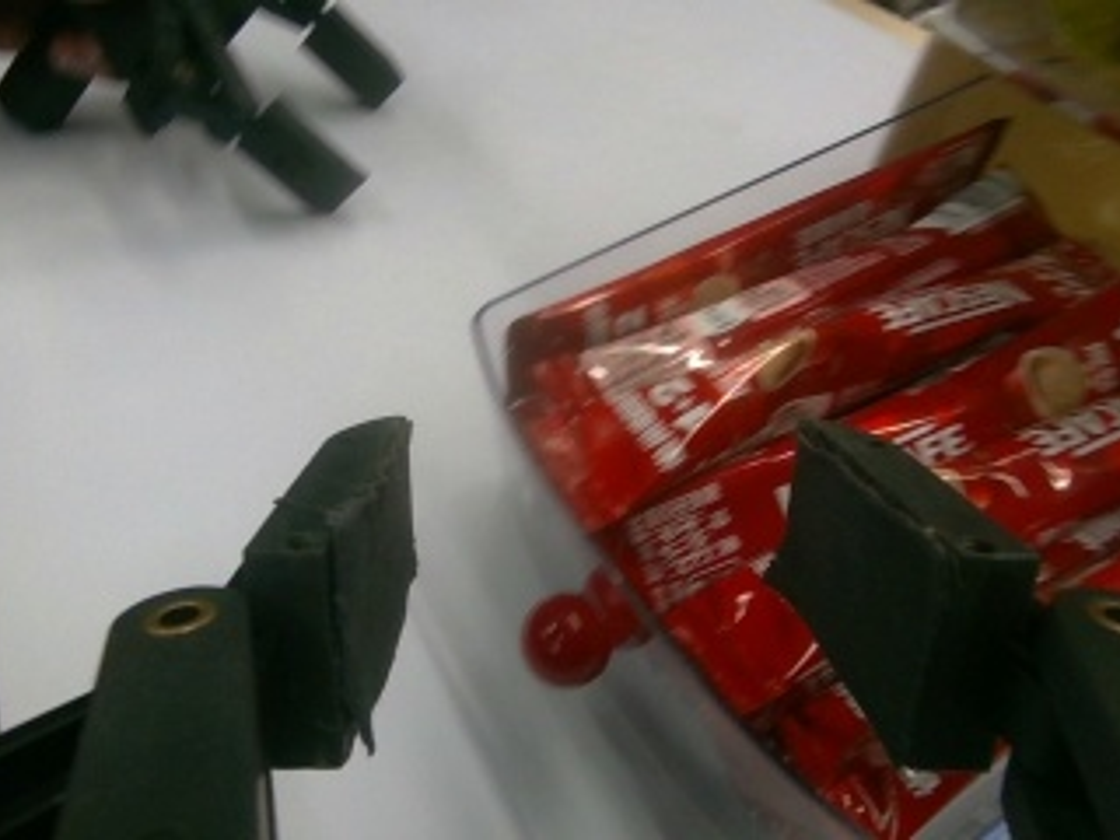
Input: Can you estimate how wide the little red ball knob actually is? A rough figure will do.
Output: 15 millimetres
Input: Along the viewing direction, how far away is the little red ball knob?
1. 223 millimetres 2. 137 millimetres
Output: 2
